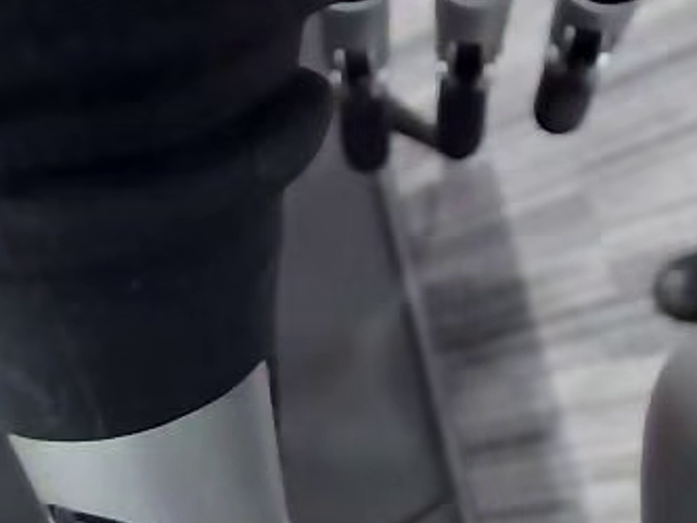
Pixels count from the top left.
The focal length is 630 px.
The spot at pixel (x=126, y=44) is how far from the spot at pixel (x=582, y=143)?
(A) 6120mm
(B) 647mm
(C) 1368mm
(D) 2894mm
Answer: B
Next: the spot at pixel (x=589, y=235) or the spot at pixel (x=126, y=44), which is closer to the camera?
(A) the spot at pixel (x=126, y=44)
(B) the spot at pixel (x=589, y=235)
Answer: A
Which is farther away in this picture, the spot at pixel (x=582, y=143) or the spot at pixel (x=448, y=189)?
(A) the spot at pixel (x=448, y=189)
(B) the spot at pixel (x=582, y=143)
Answer: A
how far past the spot at pixel (x=91, y=517) is the spot at pixel (x=641, y=143), depth-wise
(A) 4845mm
(B) 514mm
(C) 1086mm
(D) 2294mm
Answer: B
What's the spatial distance between the spot at pixel (x=641, y=143) and the spot at pixel (x=448, y=189)?
(A) 73mm
(B) 230mm
(C) 129mm
(D) 41mm
Answer: B
Please verify whether the lens is less than 200mm from the spot at pixel (x=241, y=377).
(A) Yes
(B) No
Answer: A
